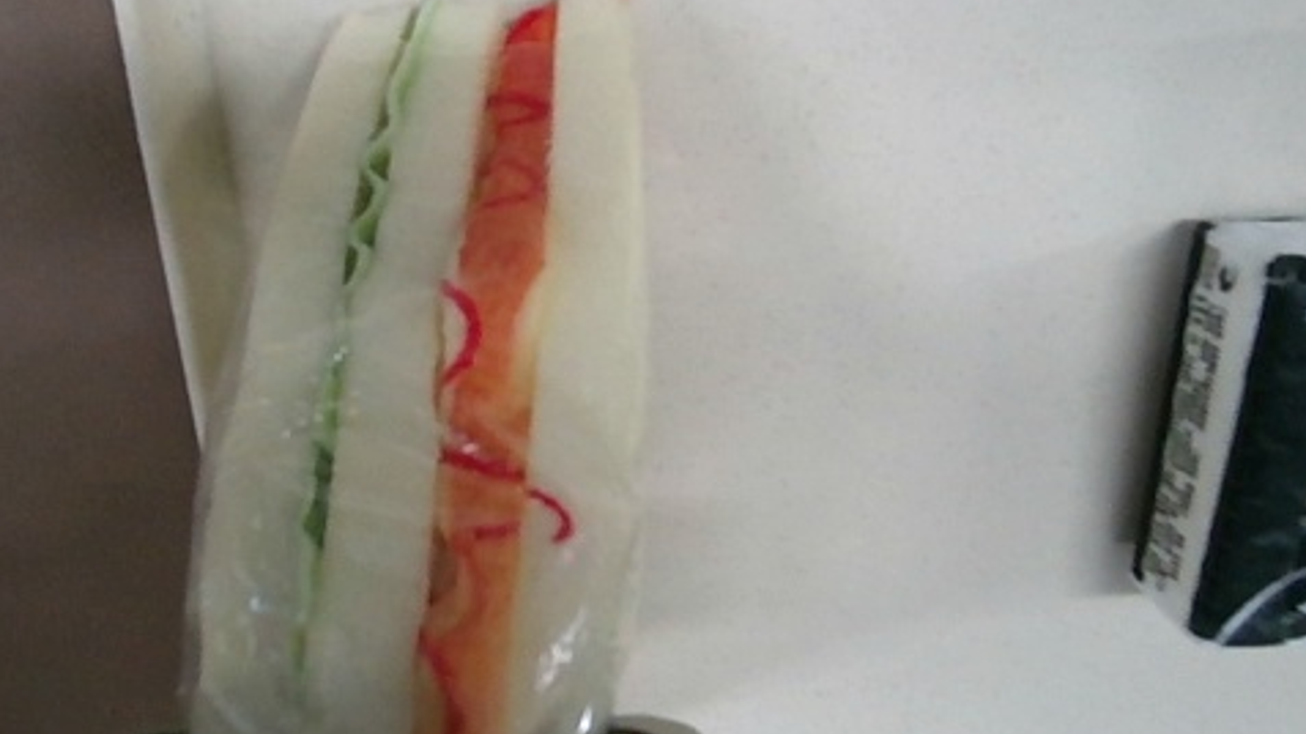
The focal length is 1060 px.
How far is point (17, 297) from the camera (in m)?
0.194
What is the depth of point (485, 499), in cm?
11.4
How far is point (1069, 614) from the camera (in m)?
0.223
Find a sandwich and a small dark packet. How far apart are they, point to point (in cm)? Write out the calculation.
Sandwich: at (447, 472), depth ≈ 11.5 cm
Small dark packet: at (1296, 431), depth ≈ 17.9 cm
Gap across the image ≈ 13.8 cm
Depth gap = 17.9 − 11.5 = 6.4 cm
Distance = √(gap across the image² + depth gap²) = √(13.8² + 6.4²) = 15.2 cm
